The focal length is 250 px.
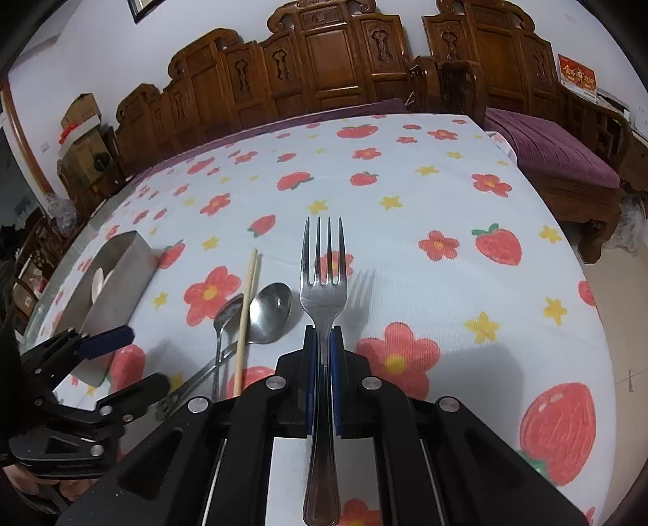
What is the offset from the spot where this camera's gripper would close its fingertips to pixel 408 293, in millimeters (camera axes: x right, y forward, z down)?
(63, 50, -21)

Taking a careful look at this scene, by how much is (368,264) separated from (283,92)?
118.0 cm

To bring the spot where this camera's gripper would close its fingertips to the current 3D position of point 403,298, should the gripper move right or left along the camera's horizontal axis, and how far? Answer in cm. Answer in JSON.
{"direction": "right", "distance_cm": 5.9}

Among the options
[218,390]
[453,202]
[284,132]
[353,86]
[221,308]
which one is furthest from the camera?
[353,86]

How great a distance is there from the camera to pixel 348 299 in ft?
0.617

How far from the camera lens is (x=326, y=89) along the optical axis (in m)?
0.924

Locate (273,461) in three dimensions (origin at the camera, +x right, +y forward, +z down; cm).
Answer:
(-3.0, 12.1, 11.8)

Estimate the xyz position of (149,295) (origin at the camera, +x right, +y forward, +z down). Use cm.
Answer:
(-21.4, 25.3, 2.8)

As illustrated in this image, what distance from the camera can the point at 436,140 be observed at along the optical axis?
33.5cm

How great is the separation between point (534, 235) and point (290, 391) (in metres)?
0.254

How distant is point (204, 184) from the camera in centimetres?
42.6

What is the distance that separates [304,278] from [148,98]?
1.882m

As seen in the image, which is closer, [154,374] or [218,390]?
[154,374]

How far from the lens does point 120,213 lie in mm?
536

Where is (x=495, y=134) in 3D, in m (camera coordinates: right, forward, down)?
(0.440, 0.448, -0.351)

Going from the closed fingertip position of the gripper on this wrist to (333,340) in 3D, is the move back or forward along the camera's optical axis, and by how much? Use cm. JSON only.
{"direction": "back", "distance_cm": 2.1}

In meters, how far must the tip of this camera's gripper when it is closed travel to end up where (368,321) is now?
0.053

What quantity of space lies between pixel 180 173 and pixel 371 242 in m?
0.585

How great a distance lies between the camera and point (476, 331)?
145mm

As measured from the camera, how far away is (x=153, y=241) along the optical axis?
33.8 cm

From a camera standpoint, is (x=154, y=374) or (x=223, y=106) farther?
(x=223, y=106)

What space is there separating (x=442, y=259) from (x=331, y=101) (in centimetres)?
109.4

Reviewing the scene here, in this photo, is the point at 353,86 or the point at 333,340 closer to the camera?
the point at 333,340

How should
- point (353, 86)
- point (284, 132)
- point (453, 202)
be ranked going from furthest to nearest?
point (353, 86) > point (284, 132) > point (453, 202)

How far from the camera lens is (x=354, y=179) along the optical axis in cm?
29.7

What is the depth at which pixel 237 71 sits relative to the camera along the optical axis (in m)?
0.923

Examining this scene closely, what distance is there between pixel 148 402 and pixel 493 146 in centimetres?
51.8
